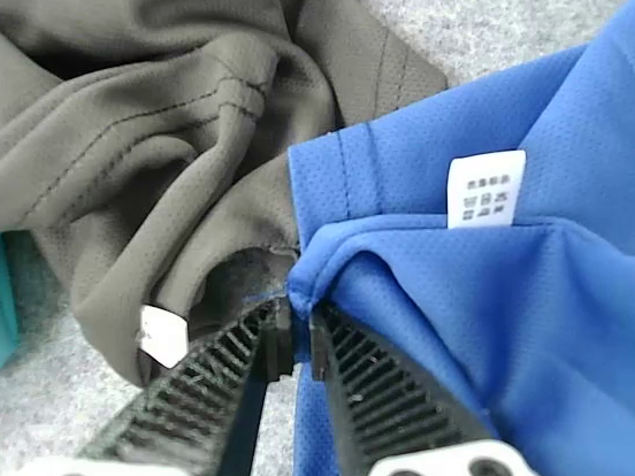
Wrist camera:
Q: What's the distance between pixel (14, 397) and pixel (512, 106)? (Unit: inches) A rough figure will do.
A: ~6 in.
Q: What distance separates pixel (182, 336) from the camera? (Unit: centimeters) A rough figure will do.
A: ~12 cm.
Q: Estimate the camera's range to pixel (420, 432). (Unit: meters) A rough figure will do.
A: ~0.08 m.
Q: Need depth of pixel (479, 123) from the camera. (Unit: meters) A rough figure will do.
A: ~0.11 m.
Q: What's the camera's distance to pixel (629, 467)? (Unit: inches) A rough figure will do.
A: ~4 in.
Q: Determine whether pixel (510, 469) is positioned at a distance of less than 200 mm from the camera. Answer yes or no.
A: Yes.
